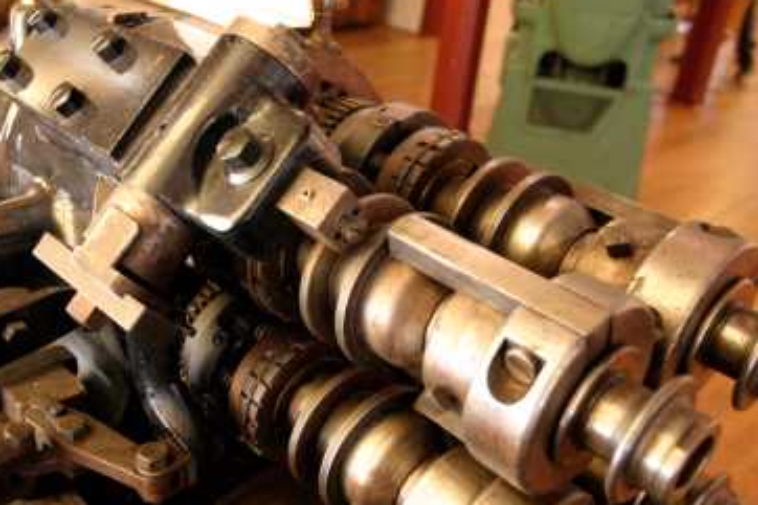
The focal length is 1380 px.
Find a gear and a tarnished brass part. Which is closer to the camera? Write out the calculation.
Gear: at (273, 386), depth ≈ 103.8 cm
Tarnished brass part: at (505, 357), depth ≈ 83.3 cm
Compare the depths: 83.3 < 103.8
Answer: tarnished brass part
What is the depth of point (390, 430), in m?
0.960
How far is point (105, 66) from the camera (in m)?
1.125
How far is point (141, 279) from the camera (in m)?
0.989
